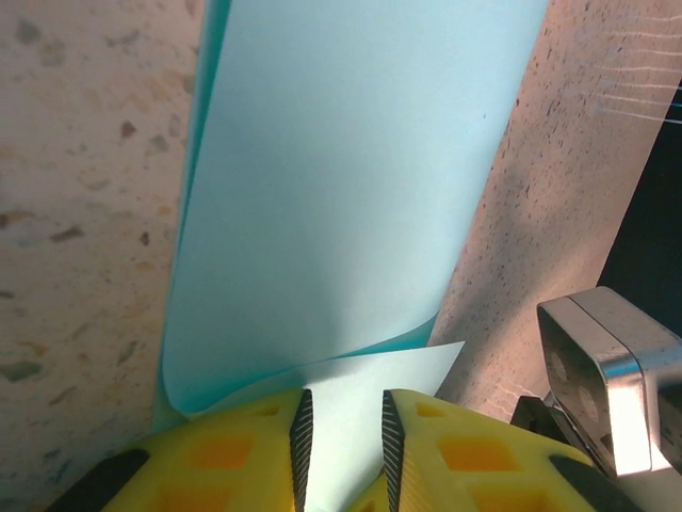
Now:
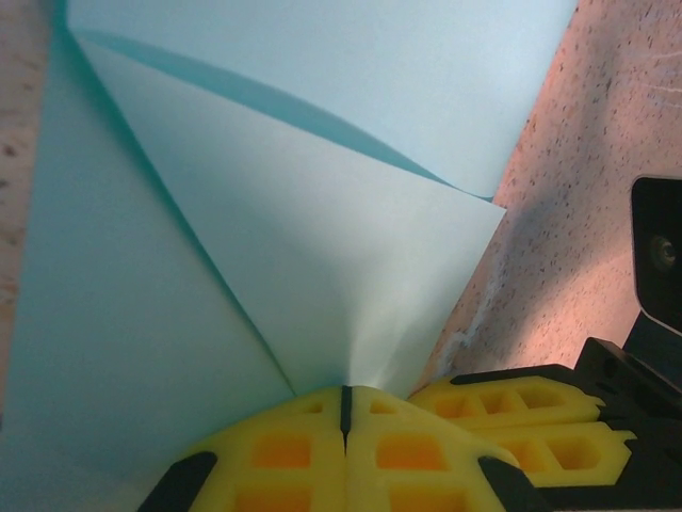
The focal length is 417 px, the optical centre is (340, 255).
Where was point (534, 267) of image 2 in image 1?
[478, 330]
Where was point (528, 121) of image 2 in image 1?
[461, 251]
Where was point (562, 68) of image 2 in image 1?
[484, 206]
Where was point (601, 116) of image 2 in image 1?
[524, 210]
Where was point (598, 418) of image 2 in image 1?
hidden
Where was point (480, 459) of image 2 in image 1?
on the gripper
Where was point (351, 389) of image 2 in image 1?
on the gripper
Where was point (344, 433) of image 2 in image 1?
on the gripper
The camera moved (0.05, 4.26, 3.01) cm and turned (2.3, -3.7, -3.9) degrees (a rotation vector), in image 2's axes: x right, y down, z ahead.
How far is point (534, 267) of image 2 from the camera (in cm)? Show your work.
In image 1: (478, 330)
Lens distortion: small
With the camera's turn undone = (478, 330) rotated by (-2.3, 3.7, 3.9) degrees = (504, 360)
Shift in y = 360 - 267 = 93 px
Pixels from centre = 360 - 255 = 105 px
Depth = (focal length × move down - pixels from centre × move ahead) / shift = (417 × 4.26 - 105 × 3.01) / 93 = (1776.42 - 316.05) / 93 = 1460.37 / 93 = 15.7 cm
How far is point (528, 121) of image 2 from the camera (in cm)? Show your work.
In image 1: (461, 251)
Lens distortion: small
With the camera's turn undone = (461, 251) rotated by (-2.3, 3.7, 3.9) degrees = (490, 277)
Shift in y = 277 - 121 = 156 px
Pixels from centre = 277 - 255 = 22 px
Depth = (focal length × move down - pixels from centre × move ahead) / shift = (417 × 4.26 - 22 × 3.01) / 156 = (1776.42 - 66.22) / 156 = 1710.2 / 156 = 11.0 cm
